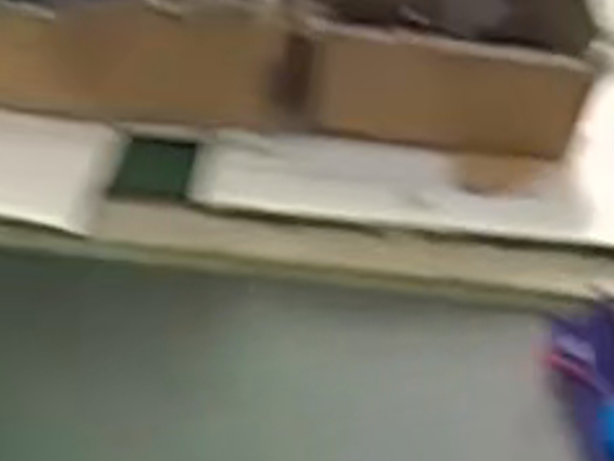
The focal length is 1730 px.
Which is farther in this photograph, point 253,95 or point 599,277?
point 253,95

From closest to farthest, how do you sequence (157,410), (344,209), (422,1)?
(157,410)
(344,209)
(422,1)

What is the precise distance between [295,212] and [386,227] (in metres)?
0.045

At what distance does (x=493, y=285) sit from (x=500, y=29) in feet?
0.732

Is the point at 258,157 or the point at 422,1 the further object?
the point at 422,1

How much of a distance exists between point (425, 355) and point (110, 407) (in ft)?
0.456

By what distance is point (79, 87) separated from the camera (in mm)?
847

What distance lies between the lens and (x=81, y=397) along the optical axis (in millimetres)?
750

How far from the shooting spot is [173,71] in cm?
84.5

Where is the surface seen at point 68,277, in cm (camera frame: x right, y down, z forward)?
(-10.7, 2.1, 78.4)

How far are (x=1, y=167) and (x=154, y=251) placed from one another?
9.5 centimetres

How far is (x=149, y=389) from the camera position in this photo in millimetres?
756

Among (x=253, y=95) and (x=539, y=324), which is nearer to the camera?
(x=539, y=324)

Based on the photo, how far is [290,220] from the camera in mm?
819

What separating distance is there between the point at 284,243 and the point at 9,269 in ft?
0.414

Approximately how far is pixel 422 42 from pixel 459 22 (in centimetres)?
8.1

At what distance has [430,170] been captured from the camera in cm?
86.6

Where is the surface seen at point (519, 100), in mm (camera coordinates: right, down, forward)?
(108, -66, 877)

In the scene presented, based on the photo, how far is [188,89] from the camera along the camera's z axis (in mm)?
850

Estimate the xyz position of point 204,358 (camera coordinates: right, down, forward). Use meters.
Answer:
(-0.045, 0.056, 0.766)

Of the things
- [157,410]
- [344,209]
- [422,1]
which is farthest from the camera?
[422,1]

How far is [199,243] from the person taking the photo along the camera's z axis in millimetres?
806

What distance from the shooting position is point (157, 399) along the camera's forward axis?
75.3 centimetres
